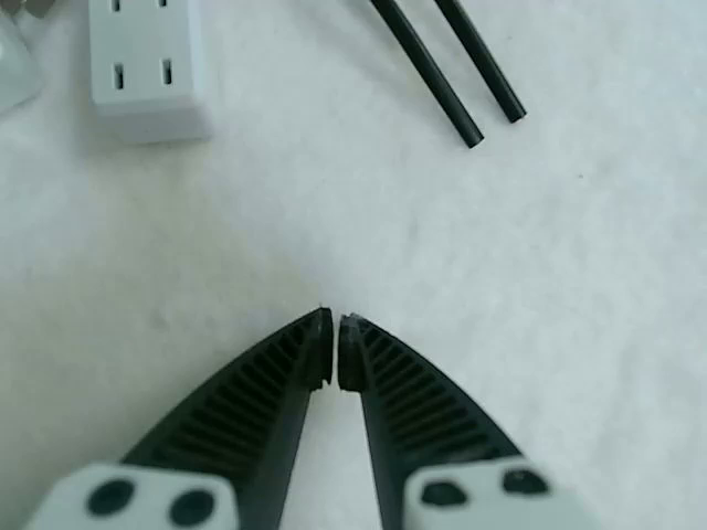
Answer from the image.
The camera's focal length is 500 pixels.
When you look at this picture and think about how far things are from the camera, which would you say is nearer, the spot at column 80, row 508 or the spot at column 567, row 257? That would be the spot at column 80, row 508.
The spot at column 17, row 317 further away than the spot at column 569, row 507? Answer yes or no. yes
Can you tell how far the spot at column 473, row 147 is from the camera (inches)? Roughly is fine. I'd say 6 inches.
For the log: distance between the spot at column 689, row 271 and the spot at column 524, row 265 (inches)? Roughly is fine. Just about 2 inches.
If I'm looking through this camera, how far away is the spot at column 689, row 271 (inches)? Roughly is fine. Around 6 inches.
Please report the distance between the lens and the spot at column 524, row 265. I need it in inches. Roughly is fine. Roughly 6 inches.
